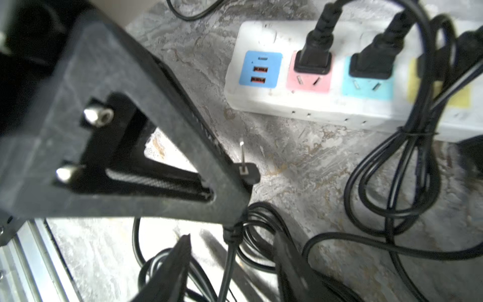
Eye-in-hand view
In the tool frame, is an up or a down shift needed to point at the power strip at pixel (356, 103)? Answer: up
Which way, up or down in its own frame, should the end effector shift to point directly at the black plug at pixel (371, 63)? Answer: up
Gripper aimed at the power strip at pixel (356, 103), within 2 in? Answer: No
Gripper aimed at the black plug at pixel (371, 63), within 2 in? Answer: No
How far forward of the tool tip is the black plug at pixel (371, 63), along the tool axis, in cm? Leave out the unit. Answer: 7.2
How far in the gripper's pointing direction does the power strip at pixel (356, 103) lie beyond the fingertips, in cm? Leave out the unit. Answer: 6.8
